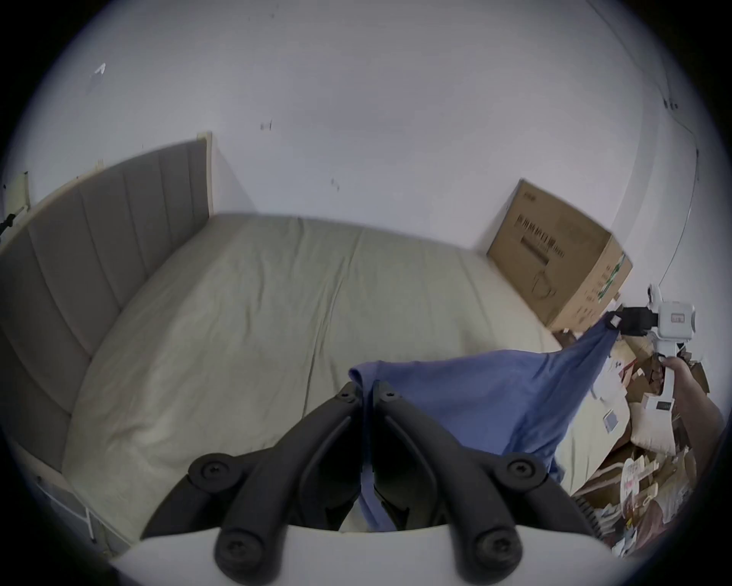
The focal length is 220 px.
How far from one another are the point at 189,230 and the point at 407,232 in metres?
0.993

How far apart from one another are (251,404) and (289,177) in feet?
2.871

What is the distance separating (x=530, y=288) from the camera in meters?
0.828

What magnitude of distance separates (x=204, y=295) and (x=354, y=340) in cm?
38.8

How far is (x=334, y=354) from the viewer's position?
0.423 m

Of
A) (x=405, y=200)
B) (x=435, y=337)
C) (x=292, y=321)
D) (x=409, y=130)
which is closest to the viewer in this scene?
(x=292, y=321)

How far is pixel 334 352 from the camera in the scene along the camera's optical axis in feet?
1.406

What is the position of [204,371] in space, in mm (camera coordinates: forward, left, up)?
(313, 302, -145)

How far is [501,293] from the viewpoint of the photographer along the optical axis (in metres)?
0.812

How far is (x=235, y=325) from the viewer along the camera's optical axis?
409 millimetres

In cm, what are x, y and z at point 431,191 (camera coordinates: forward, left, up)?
(92.1, -30.4, 48.3)

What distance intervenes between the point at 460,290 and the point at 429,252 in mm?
256

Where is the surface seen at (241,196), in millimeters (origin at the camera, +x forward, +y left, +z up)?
(833, 578, 450)

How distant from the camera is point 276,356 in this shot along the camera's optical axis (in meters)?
0.387

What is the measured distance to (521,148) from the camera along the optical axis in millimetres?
756

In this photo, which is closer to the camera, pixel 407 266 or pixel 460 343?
pixel 460 343

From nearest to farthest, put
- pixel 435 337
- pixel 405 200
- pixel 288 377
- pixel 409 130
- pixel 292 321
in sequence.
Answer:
pixel 288 377 → pixel 292 321 → pixel 435 337 → pixel 409 130 → pixel 405 200

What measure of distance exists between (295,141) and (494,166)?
0.933 metres

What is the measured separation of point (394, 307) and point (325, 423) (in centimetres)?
51.4

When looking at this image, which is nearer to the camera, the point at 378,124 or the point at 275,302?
the point at 275,302

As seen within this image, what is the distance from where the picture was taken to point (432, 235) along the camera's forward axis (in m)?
1.075

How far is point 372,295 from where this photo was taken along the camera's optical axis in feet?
1.954

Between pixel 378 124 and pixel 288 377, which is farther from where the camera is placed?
pixel 378 124
